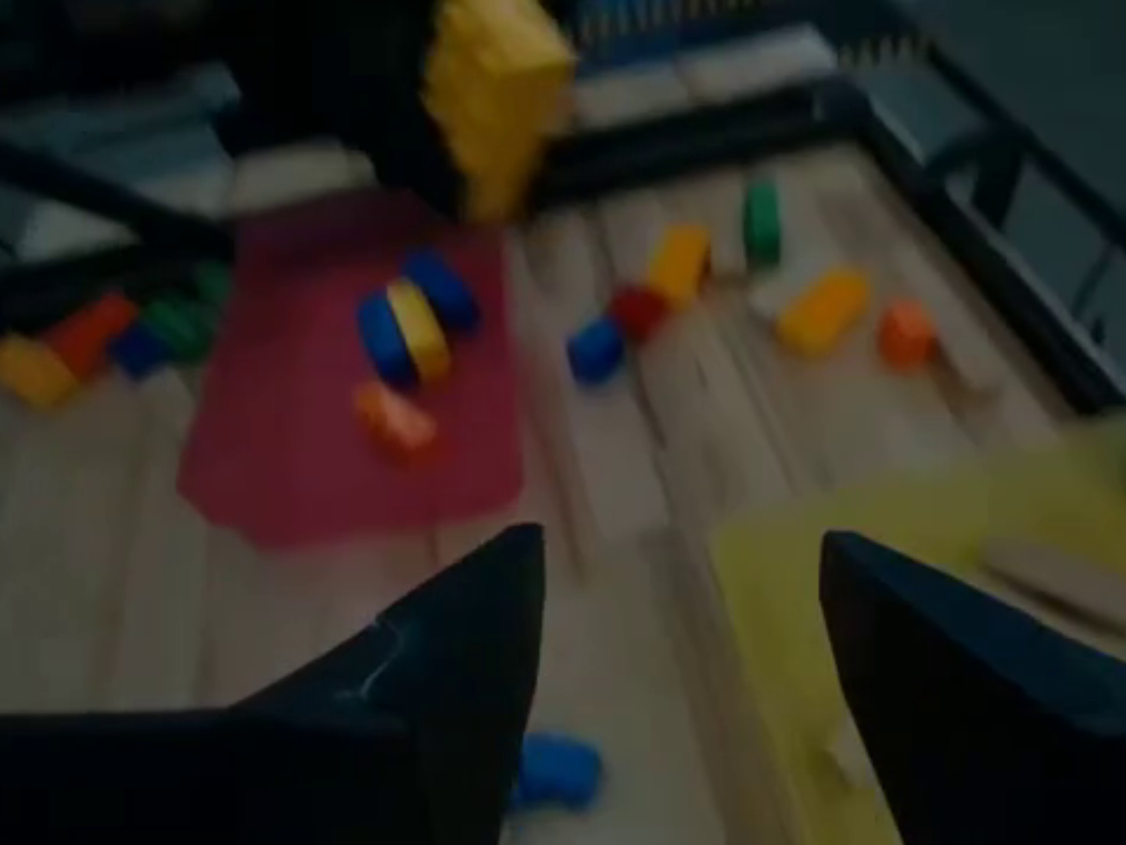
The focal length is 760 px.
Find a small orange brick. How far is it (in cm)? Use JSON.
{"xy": [906, 329], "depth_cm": 46.7}
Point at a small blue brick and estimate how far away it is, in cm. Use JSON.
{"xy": [594, 350], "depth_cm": 48.1}
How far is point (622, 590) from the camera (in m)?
0.41
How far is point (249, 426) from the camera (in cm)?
48.1
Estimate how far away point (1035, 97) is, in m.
2.10
